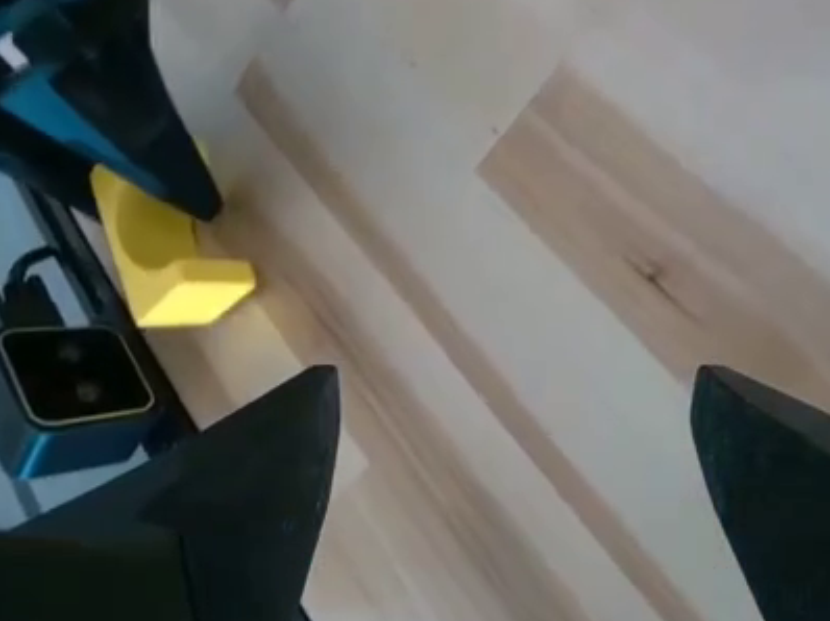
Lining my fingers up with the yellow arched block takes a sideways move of 9.6 cm left.
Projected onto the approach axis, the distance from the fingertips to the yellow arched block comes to 10.3 cm.
